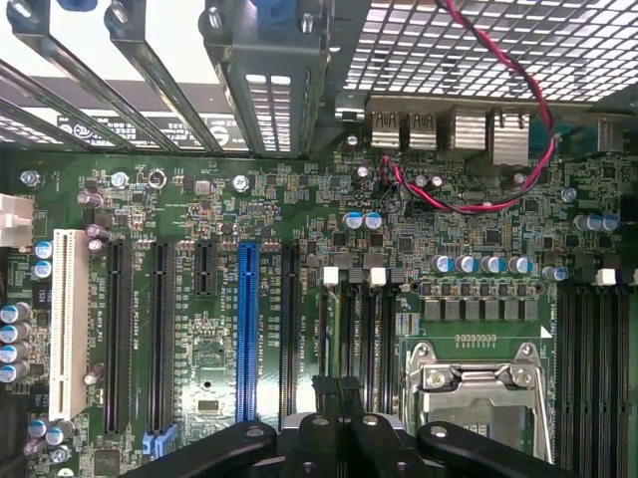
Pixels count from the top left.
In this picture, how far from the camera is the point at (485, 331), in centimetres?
20.5 cm.
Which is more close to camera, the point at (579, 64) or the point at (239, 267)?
The point at (579, 64).
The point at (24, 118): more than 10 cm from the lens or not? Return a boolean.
True
